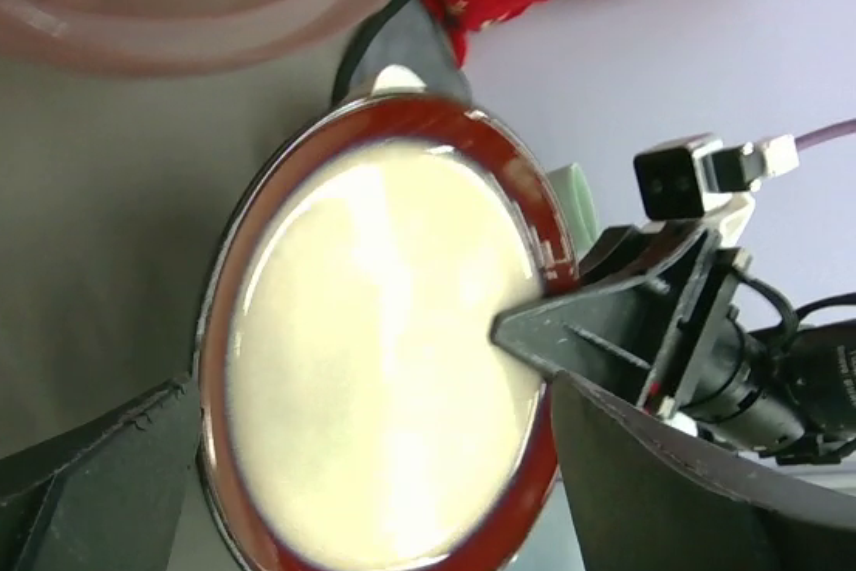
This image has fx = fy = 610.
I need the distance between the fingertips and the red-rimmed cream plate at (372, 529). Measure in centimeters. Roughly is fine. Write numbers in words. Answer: Ten centimetres
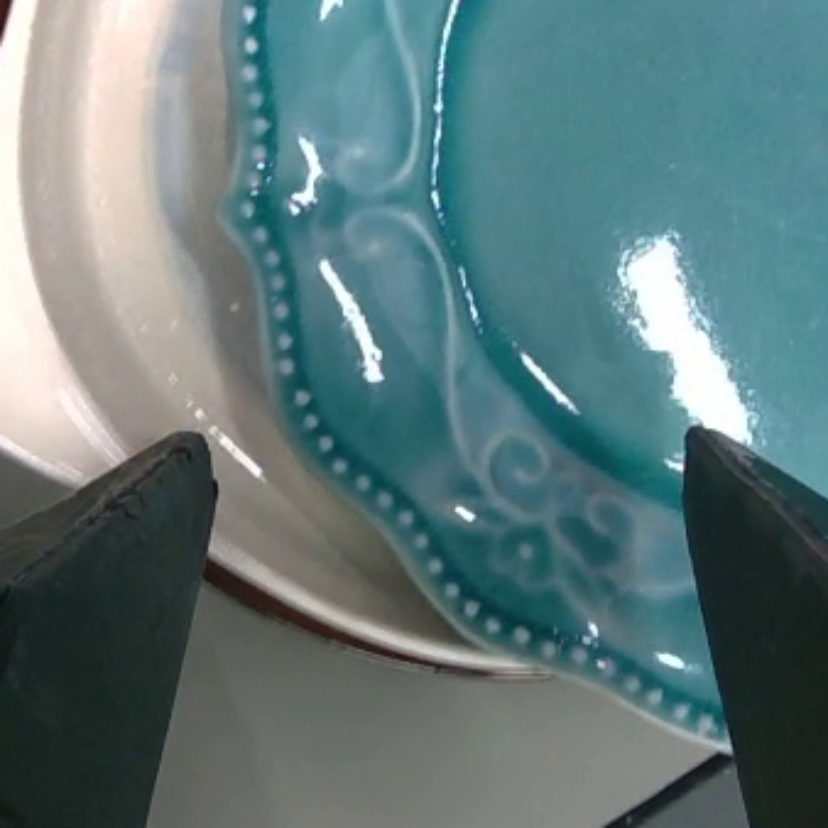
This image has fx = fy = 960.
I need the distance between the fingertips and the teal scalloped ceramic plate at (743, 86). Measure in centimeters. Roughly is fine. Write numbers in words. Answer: Nine centimetres
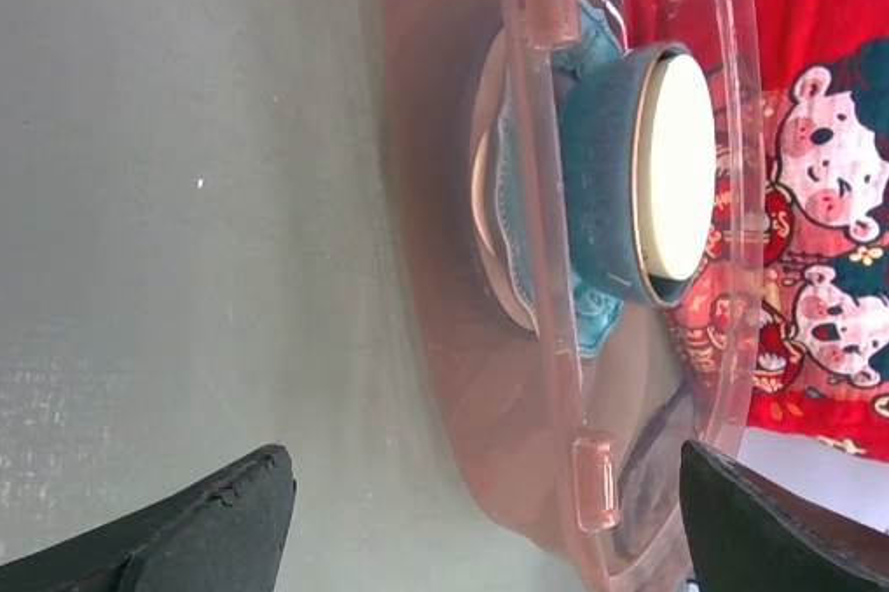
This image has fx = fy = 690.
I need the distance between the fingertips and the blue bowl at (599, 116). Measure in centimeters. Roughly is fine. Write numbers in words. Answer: Twenty-three centimetres
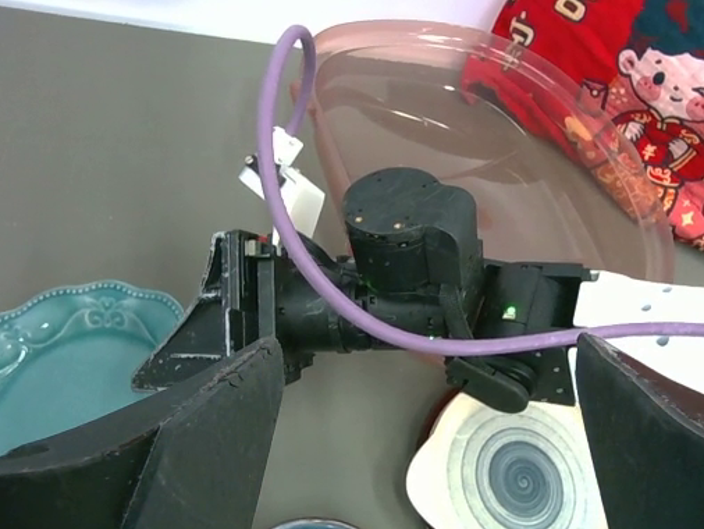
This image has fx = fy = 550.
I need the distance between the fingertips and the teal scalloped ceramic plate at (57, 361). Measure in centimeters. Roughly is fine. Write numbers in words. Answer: Thirty-nine centimetres
